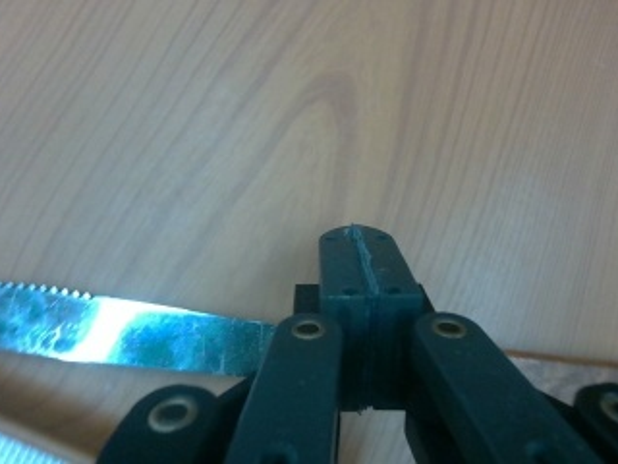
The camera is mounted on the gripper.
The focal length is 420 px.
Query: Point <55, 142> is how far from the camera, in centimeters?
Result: That's 12.3 cm.
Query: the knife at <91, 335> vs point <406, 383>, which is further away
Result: The knife at <91, 335> is the more distant one.
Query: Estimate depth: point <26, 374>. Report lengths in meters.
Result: Maybe 0.095 m.
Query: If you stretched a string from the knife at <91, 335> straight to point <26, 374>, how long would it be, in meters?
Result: I get 0.016 m.
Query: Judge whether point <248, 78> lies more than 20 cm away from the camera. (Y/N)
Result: N
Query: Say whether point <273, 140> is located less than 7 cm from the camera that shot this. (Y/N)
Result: N
